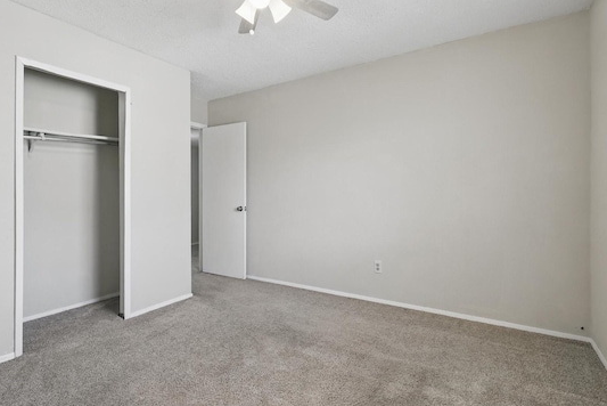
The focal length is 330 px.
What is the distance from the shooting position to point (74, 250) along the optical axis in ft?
10.4

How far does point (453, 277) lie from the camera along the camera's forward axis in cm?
315

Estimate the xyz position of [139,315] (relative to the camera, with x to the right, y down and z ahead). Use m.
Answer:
(-1.54, 1.05, 3.01)

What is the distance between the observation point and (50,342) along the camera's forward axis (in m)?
2.41

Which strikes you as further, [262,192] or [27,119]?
[262,192]

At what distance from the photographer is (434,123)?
10.5ft

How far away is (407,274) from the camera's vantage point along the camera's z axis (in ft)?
11.1

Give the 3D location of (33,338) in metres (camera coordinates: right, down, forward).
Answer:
(-2.13, 1.06, 2.48)

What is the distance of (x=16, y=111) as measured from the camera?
7.14 ft

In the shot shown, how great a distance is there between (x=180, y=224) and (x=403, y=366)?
97.5 inches

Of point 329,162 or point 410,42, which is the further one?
point 329,162

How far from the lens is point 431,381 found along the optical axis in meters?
2.10

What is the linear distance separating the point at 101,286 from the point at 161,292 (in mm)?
761

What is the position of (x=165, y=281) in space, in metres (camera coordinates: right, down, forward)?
(-1.42, 0.80, 3.31)

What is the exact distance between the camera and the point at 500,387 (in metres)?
2.06

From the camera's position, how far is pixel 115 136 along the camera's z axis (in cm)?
344

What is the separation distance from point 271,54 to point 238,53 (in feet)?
1.05

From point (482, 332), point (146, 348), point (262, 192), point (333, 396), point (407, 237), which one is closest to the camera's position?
point (333, 396)

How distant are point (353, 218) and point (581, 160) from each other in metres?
1.92

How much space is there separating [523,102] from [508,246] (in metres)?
1.20

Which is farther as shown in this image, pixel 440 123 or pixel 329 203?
pixel 329 203

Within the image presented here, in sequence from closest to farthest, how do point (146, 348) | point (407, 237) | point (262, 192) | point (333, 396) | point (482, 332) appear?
point (333, 396), point (146, 348), point (482, 332), point (407, 237), point (262, 192)

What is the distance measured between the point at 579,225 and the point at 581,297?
1.79 ft
